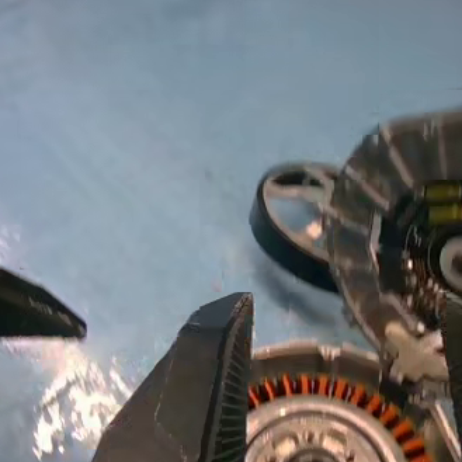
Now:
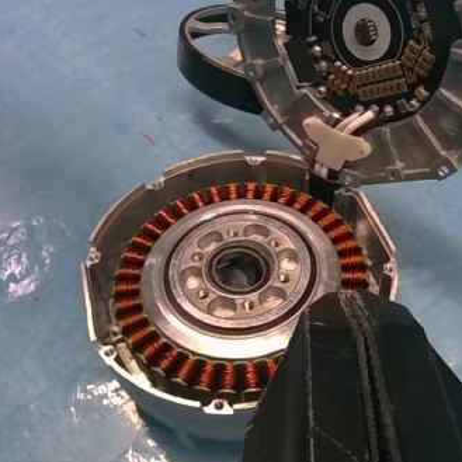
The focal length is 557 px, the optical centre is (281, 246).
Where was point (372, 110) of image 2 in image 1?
hidden
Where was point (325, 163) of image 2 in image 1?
[401, 370]
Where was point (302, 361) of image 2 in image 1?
on the gripper
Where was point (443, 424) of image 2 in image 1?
on the gripper
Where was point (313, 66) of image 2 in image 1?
[403, 279]
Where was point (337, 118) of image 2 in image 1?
[421, 332]
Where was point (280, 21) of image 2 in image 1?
[375, 233]
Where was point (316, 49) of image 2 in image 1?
[409, 265]
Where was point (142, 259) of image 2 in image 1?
hidden
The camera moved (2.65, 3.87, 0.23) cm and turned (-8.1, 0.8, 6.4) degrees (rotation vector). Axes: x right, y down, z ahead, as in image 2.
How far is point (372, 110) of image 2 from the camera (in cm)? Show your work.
Same point in image 1: hidden, so can't triangulate
Estimated depth: about 17.3 cm
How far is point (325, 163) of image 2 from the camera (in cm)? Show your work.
Same point in image 1: (401, 370)
Lens distortion: small
Corrected for the turn = (401, 370) rotated by (8.1, -0.8, -6.4) degrees = (399, 276)
Parallax in y = 276 - 163 = 113 px
Pixels from centre = 276 - 246 = 30 px
Depth = (focal length * move down - pixels from centre * move ahead) / parallax = (557 * 3.87 - 30 * 0.23) / 113 = (2155.59 - 6.9) / 113 = 2148.69 / 113 = 19.0 cm
